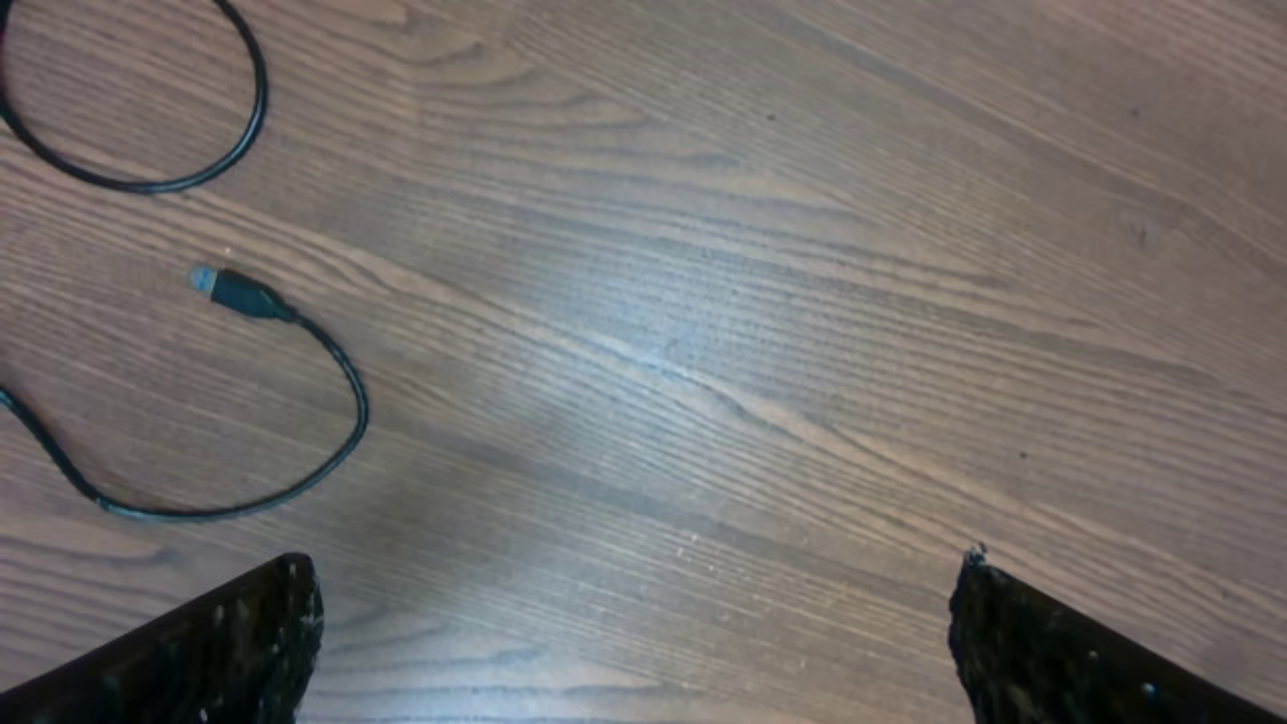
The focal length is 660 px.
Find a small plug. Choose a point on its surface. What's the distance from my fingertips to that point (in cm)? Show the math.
Where the fingertips would meet: at (638, 594), depth ≈ 9.5 cm
Small plug: at (226, 284), depth ≈ 29.7 cm
Ahead = object depth − fingertip depth = 29.7 − 9.5 = 20.2 cm
Right of the fingertips ≈ -19.1 cm
Down from the fingertips ≈ -7.0 cm
Straight-line distance = √(ahead² + right² + down²) = √(20.2² + (-19.1)² + (-7.0)²) = 28.7 cm
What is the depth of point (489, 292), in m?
0.33
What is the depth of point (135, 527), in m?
0.30
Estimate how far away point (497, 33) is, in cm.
33.5
